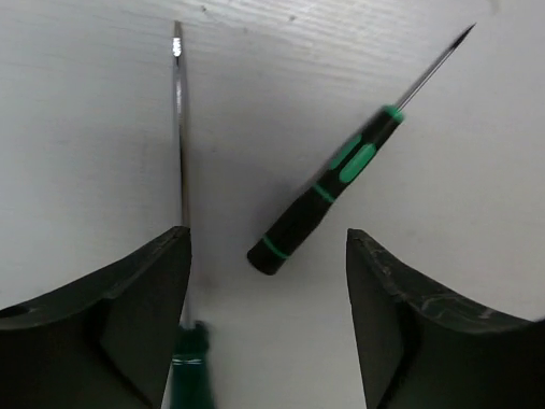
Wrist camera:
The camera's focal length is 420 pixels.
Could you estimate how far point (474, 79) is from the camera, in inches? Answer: 7.5 inches
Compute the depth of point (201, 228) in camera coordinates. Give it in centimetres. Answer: 21.2 centimetres
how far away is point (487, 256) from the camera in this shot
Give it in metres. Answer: 0.226 metres
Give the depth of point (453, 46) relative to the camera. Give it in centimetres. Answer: 18.5 centimetres
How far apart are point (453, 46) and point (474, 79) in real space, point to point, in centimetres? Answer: 1.9 centimetres
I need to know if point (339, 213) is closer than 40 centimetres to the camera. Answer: yes
